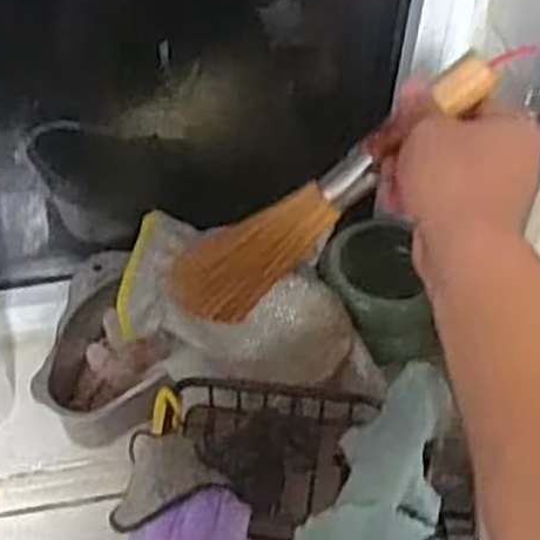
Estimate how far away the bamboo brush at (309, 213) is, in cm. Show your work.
Edges: (169, 291), (503, 62)
Actual size parallel to the image plane ≈ 25.7 cm
Apparent size = √((503 − 169)² + (291 − 62)²) = 405 px
Focal length ≈ 920 px
Depth = focal length × actual size ÷ apparent size = 920 × 25.7 ÷ 405 = 58.4 cm
